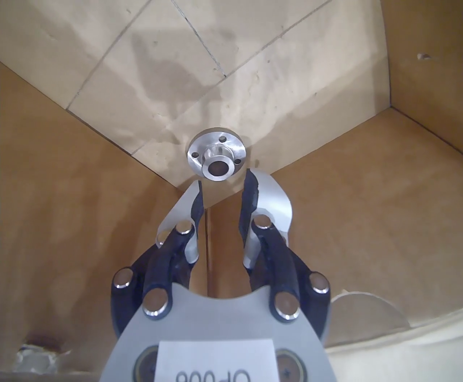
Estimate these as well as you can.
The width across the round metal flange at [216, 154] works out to 5 centimeters.
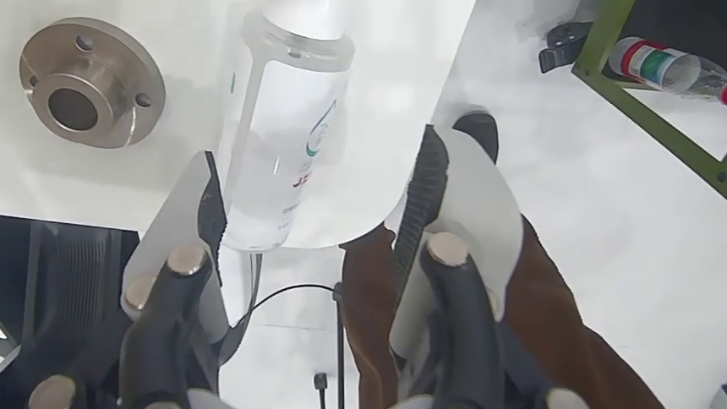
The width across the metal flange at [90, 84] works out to 5 centimeters.
